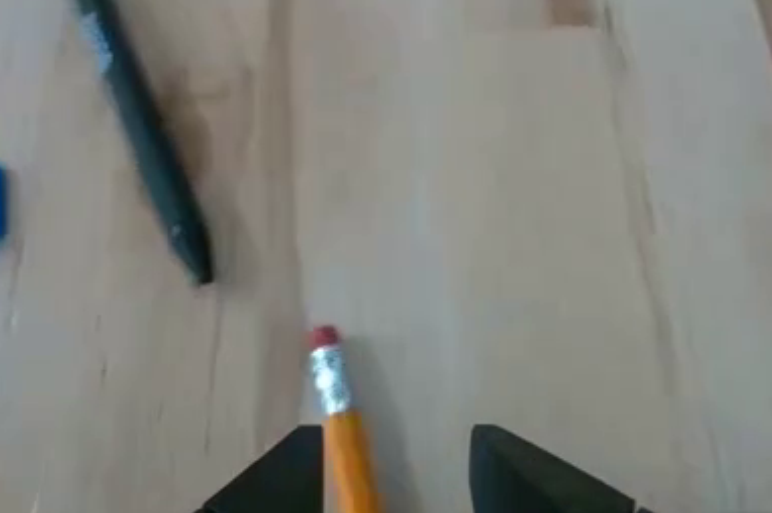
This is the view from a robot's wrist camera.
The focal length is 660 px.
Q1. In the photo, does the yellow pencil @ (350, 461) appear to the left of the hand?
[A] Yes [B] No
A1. A

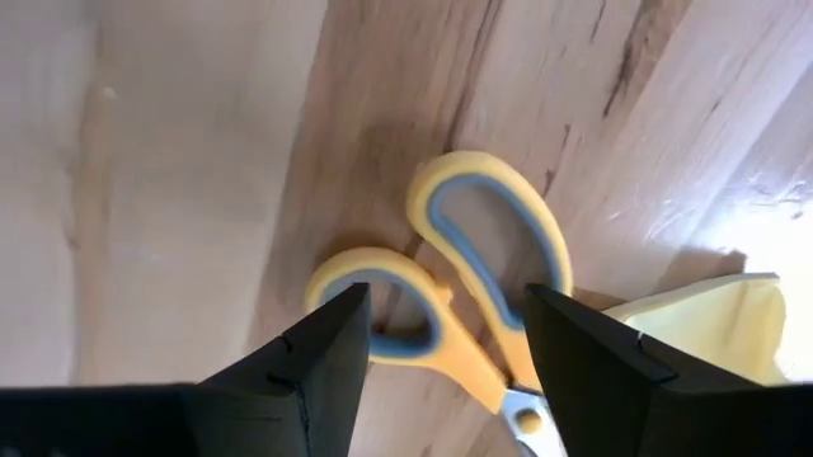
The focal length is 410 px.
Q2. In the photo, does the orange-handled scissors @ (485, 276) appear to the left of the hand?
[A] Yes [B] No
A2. B

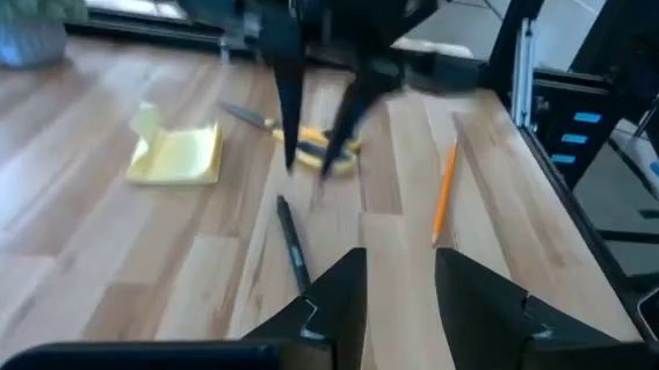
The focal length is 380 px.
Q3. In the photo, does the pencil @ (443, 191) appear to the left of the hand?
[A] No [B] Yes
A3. A

